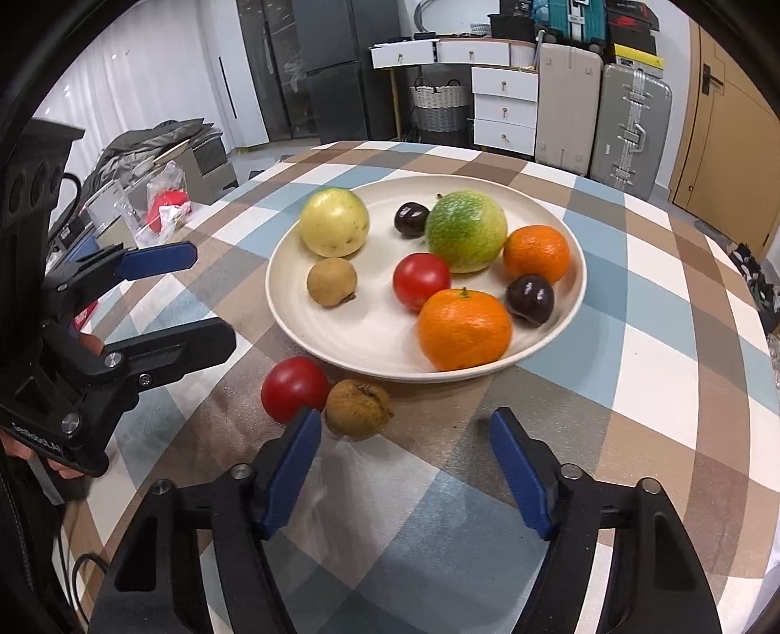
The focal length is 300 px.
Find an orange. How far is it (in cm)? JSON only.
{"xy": [464, 328], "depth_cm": 11.5}
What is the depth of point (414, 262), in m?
0.150
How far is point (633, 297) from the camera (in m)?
0.163
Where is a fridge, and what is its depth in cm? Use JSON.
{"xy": [350, 95], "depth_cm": 145.1}
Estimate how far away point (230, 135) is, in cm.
236.7
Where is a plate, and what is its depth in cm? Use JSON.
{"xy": [366, 335], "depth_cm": 16.0}
